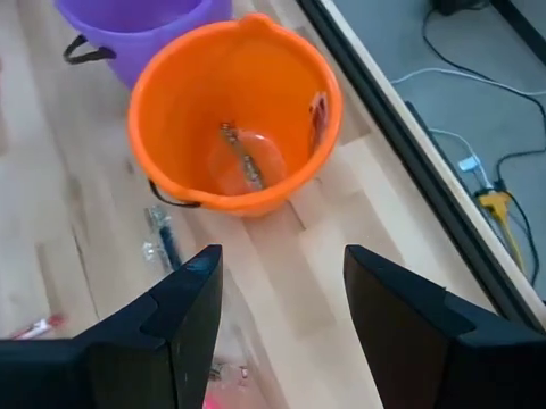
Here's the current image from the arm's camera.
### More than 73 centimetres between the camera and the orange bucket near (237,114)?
nope

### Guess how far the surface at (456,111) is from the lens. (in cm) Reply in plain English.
The surface at (456,111) lies at roughly 137.0 centimetres from the camera.

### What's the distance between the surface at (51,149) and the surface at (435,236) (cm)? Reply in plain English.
The Euclidean distance from the surface at (51,149) to the surface at (435,236) measures 44.4 centimetres.

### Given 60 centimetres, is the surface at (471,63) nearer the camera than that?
nope

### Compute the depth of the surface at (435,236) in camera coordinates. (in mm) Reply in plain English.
The surface at (435,236) lies at roughly 383 millimetres from the camera.

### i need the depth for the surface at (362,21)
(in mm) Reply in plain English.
Looking through the camera, the surface at (362,21) is about 1516 millimetres away.

